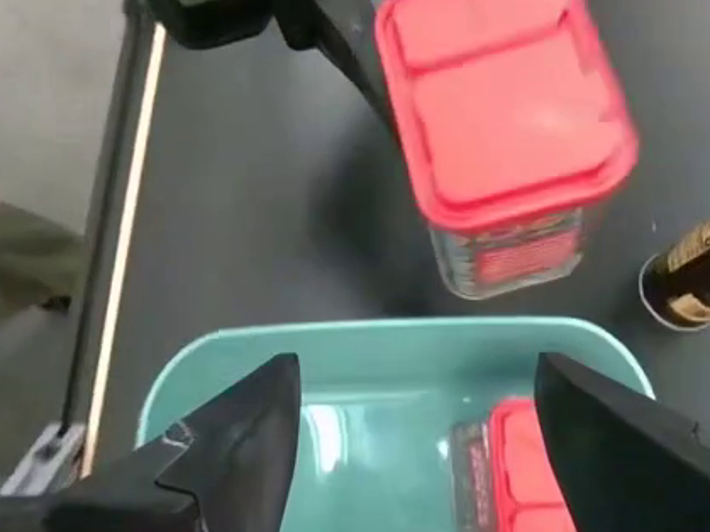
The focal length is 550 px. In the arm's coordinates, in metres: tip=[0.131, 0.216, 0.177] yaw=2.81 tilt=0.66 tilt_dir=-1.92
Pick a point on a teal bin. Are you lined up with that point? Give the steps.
Teal bin: at (405, 376)
Spot straight below the gripper: (394, 430)
Error right in the picture ≈ 0.004 m
Error up in the picture ≈ 0.027 m
Picture right, in the arm's axes = (cos(yaw), sin(yaw)) = (cos(2.81), sin(2.81)) = (-0.946, 0.326)
Picture up, in the arm's axes = (-sin(yaw), cos(yaw)) = (-0.326, -0.946)
Move = error right · picture right + error up · picture up = 0.004 · (-0.946, 0.326) + 0.027 · (-0.326, -0.946) = (-0.013, -0.024) m
Target = tip + move = (0.131, 0.216) + (-0.013, -0.024) = (0.118, 0.192) m
Length of the move = √((-0.013)² + (-0.024)²) = 0.027 m
Lined up (within 0.02 m)? 0.027 ≥ 0.02, so no
